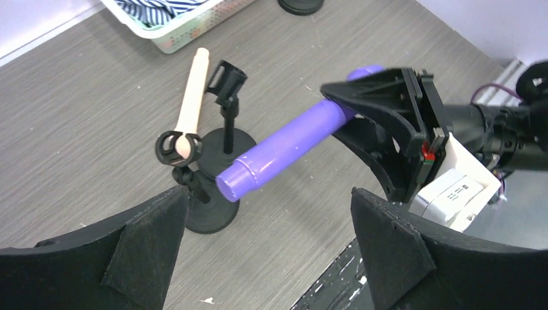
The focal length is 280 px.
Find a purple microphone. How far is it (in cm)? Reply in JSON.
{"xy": [263, 161], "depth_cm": 22.9}
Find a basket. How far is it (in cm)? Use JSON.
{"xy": [174, 35], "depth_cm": 51.6}
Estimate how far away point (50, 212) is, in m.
0.466
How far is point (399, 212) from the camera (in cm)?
10.2
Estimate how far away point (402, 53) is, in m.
0.621
